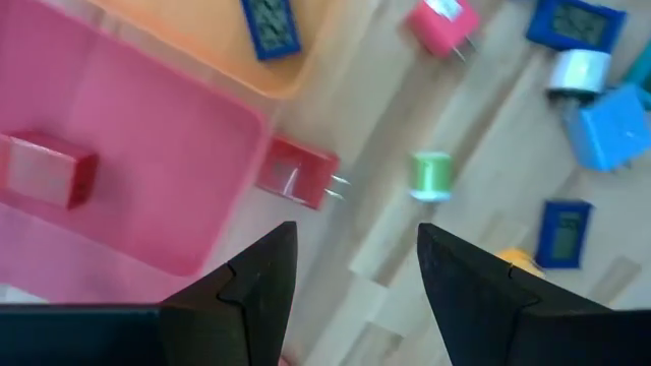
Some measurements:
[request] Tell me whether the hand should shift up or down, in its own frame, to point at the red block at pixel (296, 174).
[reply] down
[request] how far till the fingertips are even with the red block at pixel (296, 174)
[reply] 14.8 cm
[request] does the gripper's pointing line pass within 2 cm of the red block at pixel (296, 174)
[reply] nope
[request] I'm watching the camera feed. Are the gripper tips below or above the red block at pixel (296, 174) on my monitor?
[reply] below
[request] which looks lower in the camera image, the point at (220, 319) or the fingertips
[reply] the point at (220, 319)
